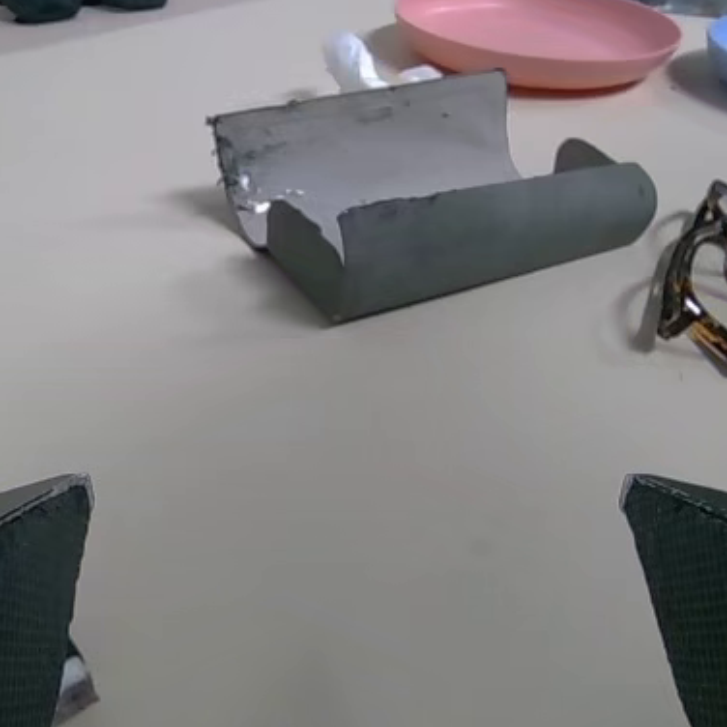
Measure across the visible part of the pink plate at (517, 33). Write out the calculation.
Physical size ≈ 18.5 cm
Edge pixels: (401, 27), (677, 43)
Size in the image = √((677 − 401)² + (43 − 27)²) = 276 px
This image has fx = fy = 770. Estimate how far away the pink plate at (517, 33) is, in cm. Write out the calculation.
Depth = focal length × physical size ÷ size in the image = 770 × 18.5 ÷ 276 = 51.6 cm
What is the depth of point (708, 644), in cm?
8.3
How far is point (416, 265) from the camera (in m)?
0.28
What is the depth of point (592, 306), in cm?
29.2
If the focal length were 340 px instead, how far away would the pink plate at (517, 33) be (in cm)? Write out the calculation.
Depth = focal length × physical size ÷ size in the image = 340 × 18.5 ÷ 276 = 22.8 cm
